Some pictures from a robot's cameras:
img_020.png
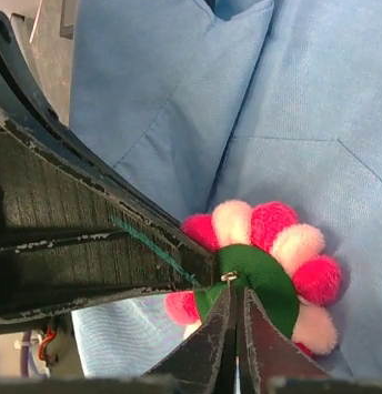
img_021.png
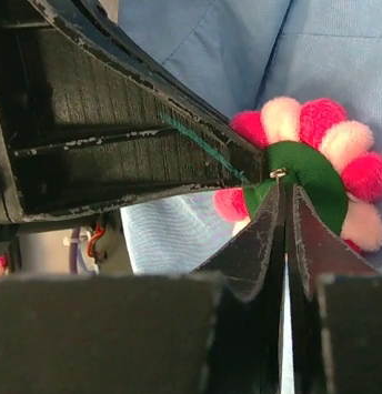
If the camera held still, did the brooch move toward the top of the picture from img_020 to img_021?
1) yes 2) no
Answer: 1) yes
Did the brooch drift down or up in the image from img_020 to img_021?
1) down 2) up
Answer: 2) up
